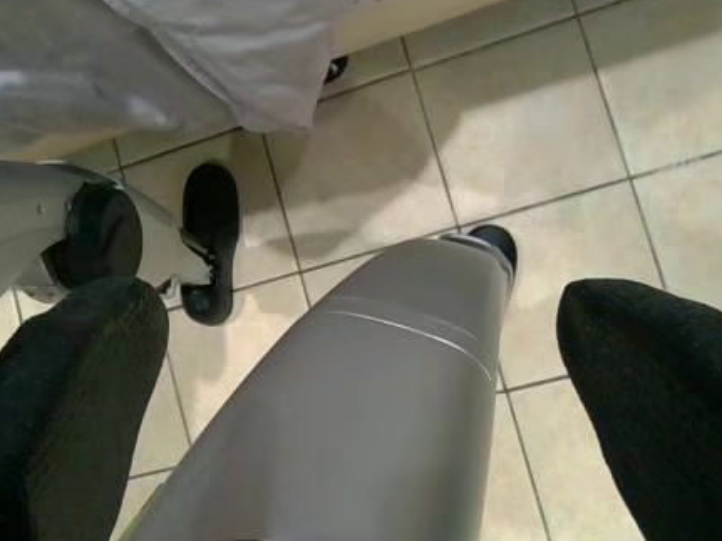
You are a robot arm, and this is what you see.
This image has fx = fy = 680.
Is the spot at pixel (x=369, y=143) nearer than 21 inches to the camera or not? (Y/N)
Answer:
N
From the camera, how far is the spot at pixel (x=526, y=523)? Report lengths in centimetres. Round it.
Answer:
Approximately 70 centimetres.
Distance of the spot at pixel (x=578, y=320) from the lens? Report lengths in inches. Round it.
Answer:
4 inches from the camera.
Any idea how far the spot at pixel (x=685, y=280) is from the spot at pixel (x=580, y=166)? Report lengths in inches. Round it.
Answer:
They're about 6 inches apart.
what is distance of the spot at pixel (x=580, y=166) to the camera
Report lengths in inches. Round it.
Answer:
Roughly 27 inches from the viewpoint.
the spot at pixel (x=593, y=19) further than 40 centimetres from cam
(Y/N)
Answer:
Y
